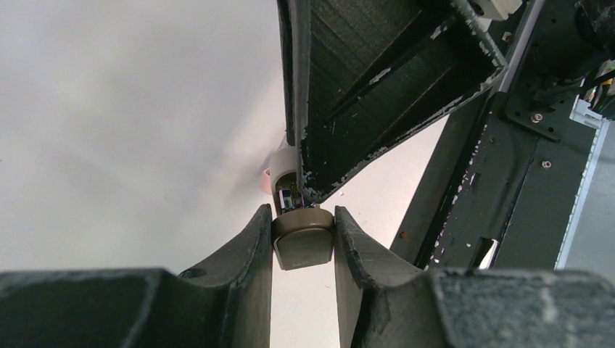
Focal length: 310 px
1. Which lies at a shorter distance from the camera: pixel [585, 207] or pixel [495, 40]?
Pixel [585, 207] is nearer.
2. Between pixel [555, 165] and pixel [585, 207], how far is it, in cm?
Around 5.4 centimeters, point to point.
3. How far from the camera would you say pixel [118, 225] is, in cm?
I'd estimate 31.9 centimeters.
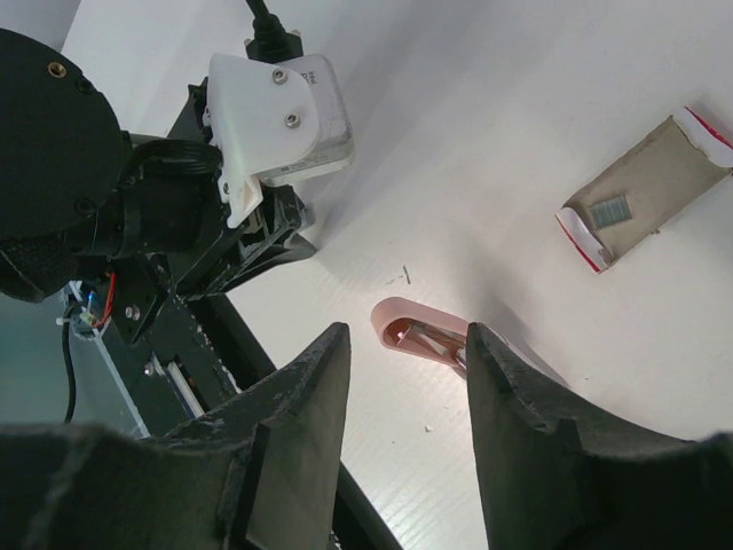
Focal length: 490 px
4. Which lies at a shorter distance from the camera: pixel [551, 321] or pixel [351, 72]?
Pixel [551, 321] is nearer.
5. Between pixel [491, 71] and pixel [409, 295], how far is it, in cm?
Around 14.0 centimeters, point to point.
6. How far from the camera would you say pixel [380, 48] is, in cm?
I'd estimate 32.4 centimeters.
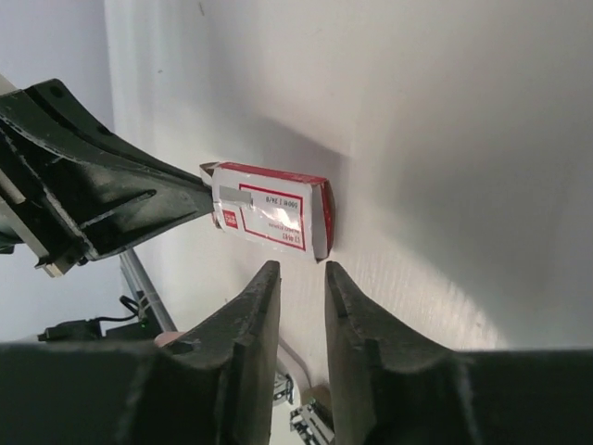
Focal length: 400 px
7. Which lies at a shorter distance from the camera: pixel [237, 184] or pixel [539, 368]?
Pixel [539, 368] is nearer.
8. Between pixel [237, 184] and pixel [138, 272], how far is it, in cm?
Around 56.8 centimeters, point to point.
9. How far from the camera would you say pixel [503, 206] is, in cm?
I'd estimate 11.5 centimeters.
